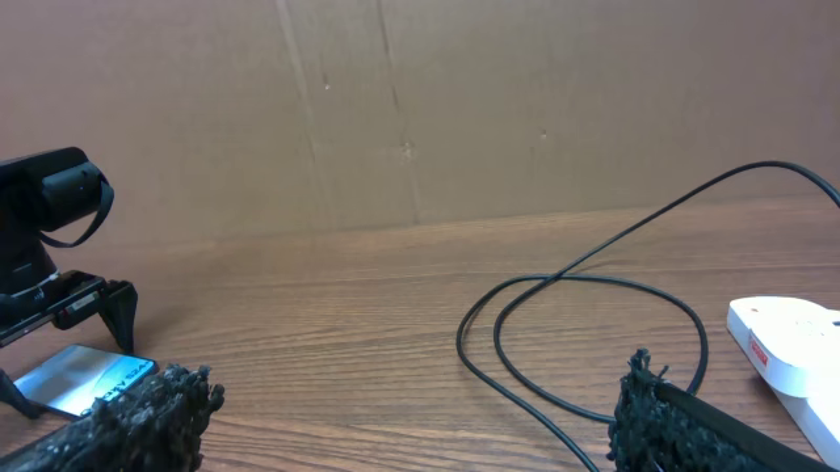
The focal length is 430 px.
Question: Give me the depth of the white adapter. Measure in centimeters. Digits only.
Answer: 27.6

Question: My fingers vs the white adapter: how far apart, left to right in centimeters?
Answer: right 23.9

